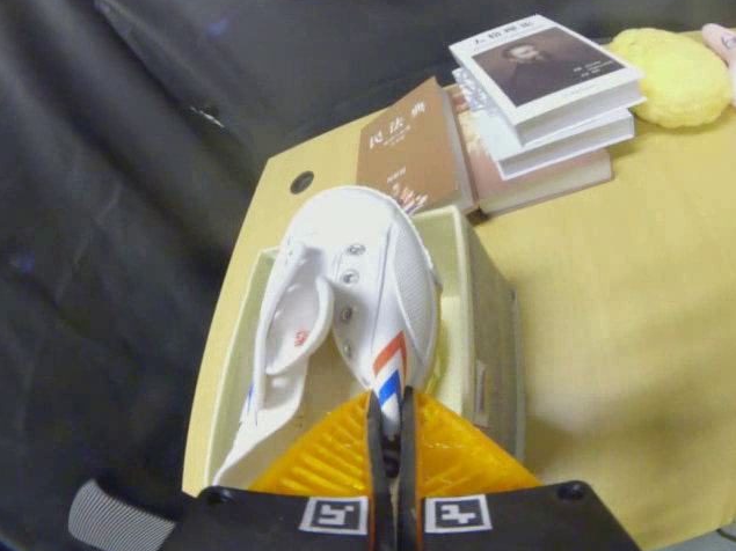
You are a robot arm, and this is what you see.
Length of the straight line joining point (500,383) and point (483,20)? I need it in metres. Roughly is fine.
The distance is about 0.76 m.
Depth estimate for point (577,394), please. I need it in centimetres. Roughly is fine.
It's 29 cm away.
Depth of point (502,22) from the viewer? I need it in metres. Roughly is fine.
Approximately 0.57 m.
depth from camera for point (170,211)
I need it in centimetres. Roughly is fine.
I'd say 81 cm.
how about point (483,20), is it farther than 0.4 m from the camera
Yes
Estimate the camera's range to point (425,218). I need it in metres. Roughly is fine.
Roughly 0.25 m from the viewpoint.
